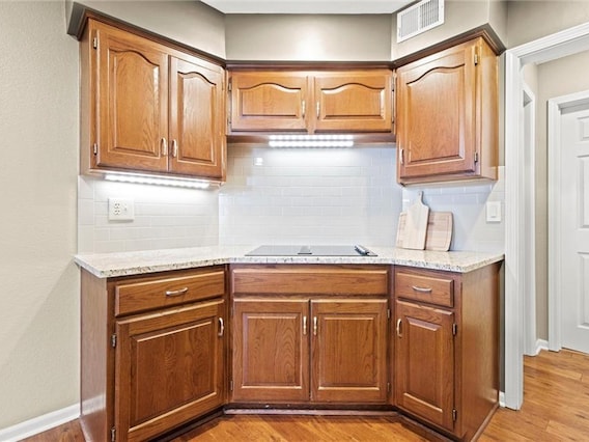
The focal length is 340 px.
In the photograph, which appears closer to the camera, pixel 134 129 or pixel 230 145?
pixel 134 129

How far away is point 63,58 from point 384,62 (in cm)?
183

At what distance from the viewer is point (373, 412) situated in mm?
1878

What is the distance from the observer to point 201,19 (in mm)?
2075

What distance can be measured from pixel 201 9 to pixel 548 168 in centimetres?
289

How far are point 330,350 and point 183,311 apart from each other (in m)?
0.79

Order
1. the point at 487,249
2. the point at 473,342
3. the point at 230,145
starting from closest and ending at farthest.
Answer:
the point at 473,342 → the point at 487,249 → the point at 230,145

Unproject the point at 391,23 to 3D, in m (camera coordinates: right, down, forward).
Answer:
(0.61, -1.25, 2.15)

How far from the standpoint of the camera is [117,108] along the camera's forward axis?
71.1 inches

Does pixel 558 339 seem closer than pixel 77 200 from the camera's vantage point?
No

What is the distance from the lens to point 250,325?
187cm

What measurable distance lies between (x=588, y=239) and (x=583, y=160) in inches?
25.1

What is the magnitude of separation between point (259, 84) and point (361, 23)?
75 cm

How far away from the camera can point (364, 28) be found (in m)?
2.16

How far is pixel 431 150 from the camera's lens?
6.56ft

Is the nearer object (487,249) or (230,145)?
(487,249)

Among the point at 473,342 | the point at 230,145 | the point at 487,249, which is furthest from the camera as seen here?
the point at 230,145

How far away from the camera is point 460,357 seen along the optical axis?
157 centimetres

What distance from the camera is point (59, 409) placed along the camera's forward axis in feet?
6.17

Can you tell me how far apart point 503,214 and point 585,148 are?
4.63ft

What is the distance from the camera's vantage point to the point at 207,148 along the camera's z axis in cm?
215

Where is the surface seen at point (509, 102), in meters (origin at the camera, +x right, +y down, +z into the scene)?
(1.26, -0.70, 1.96)

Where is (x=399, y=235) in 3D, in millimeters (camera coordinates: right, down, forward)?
(737, 98, 2371)
